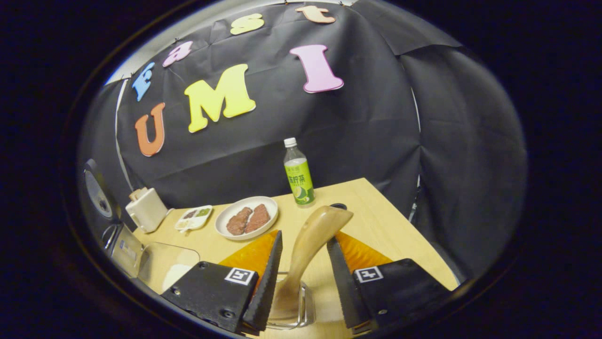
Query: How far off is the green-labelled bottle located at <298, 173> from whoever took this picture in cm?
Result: I'd say 36.7 centimetres.
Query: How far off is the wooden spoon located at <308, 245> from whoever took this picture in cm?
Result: I'd say 10.1 centimetres.
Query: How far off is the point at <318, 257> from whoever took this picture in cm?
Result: I'd say 23.3 centimetres.
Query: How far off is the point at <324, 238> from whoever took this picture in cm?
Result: I'd say 10.3 centimetres.
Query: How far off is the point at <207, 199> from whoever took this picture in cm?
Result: I'd say 62.5 centimetres.
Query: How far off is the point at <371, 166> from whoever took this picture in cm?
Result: I'd say 62.8 centimetres.
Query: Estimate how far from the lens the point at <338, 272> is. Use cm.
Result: Looks like 7.8 centimetres.
